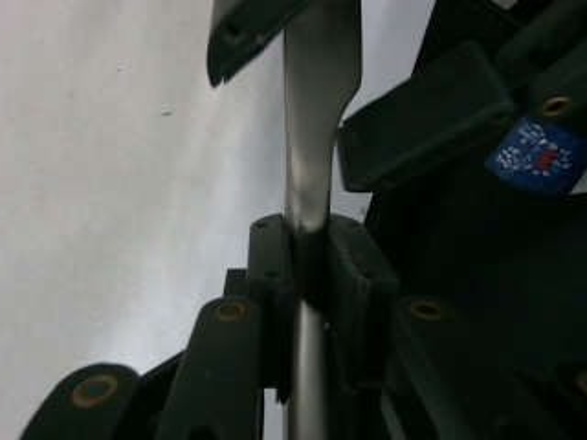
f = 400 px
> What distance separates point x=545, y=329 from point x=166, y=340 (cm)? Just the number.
16.6
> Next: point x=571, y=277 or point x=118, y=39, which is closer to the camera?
point x=118, y=39
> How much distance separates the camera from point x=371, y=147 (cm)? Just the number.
10.4
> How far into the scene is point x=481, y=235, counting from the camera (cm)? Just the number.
20.3
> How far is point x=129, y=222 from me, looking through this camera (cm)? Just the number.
14.4
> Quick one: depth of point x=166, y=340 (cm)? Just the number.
15.0
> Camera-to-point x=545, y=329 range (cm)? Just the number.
18.5
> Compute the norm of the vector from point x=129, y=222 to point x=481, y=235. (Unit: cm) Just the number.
16.5
